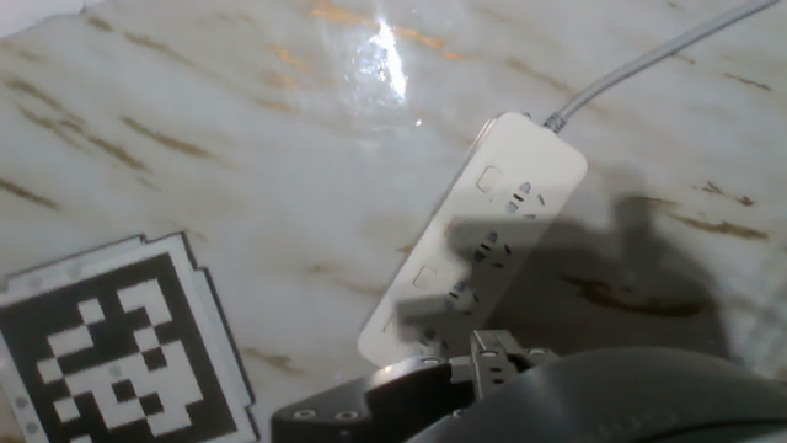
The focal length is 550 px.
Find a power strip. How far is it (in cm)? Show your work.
Pixel: (523, 172)
Edges: (429, 224), (510, 279)
Size in the image = sqrt((510 - 429)^2 + (279 - 224)^2) = 98 px
Real size: about 7.2 cm
Distance from the camera = focal length * real size / size in the image = 550 * 7.2 / 98 = 40.4 cm
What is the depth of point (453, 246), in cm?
40.3
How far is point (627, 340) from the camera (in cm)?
44.0
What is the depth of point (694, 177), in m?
0.42
